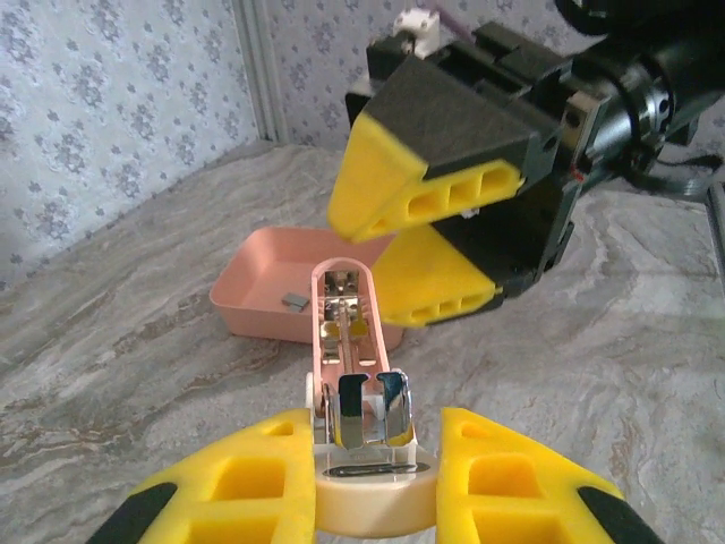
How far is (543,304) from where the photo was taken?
0.432 meters

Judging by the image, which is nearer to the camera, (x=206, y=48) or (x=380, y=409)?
(x=380, y=409)

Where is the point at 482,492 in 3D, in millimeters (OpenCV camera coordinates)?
(17, 33, 66)

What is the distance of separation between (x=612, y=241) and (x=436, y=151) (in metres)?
0.455

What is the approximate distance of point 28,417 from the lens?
1.171 ft

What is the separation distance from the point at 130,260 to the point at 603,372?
0.515 meters

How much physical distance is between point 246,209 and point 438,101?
0.507 m

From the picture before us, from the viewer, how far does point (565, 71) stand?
6.19 inches

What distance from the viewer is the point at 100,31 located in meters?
0.551

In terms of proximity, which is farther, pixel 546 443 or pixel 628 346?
pixel 628 346

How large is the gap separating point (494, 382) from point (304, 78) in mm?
644

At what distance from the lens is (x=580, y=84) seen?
0.160 m

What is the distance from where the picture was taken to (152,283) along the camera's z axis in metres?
0.490

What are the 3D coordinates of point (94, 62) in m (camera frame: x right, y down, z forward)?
(-0.343, -0.263, 0.552)

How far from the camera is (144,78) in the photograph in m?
0.618

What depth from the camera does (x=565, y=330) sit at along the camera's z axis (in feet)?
1.319

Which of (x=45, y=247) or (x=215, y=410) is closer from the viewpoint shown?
(x=215, y=410)
